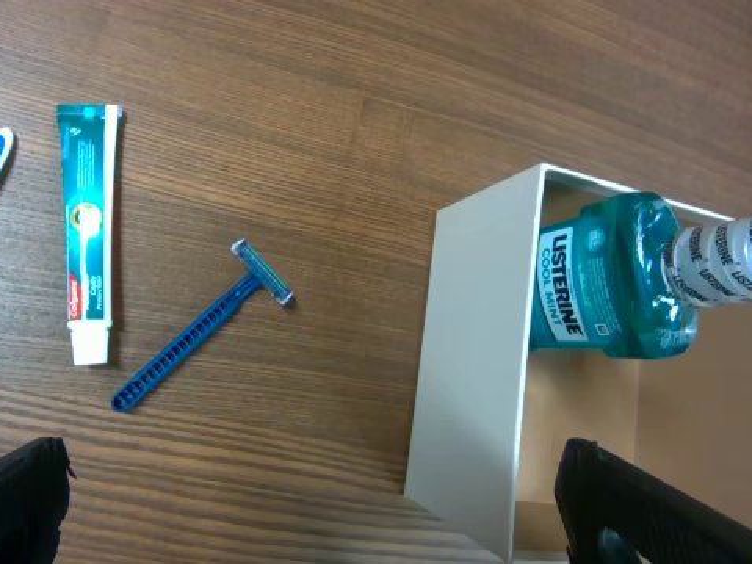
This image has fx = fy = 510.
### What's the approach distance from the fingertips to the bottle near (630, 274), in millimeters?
Approximately 127 millimeters.

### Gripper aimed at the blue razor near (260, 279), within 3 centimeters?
Nope.

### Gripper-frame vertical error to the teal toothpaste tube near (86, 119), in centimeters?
3.1 centimeters up.

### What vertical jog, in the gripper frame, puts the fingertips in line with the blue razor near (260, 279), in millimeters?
54 millimeters down.

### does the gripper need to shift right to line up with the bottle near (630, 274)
Yep.

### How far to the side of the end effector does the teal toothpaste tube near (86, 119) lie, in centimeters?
12.5 centimeters left.

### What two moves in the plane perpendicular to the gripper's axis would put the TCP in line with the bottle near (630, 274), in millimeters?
137 millimeters right, 21 millimeters down.

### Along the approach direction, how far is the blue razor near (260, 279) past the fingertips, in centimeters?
Approximately 19.1 centimeters.

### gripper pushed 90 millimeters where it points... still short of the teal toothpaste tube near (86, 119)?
Yep.

